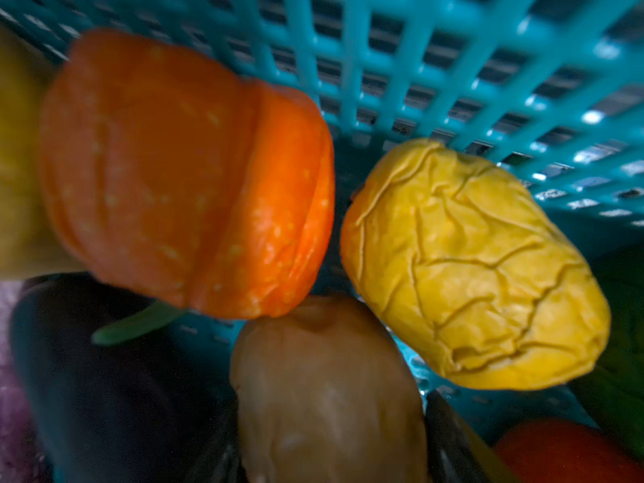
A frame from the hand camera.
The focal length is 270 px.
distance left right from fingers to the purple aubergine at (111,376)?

Just about 0.069 m left.

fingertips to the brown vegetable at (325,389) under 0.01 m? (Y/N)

N.

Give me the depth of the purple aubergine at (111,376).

The camera is 0.088 m from the purple aubergine at (111,376).

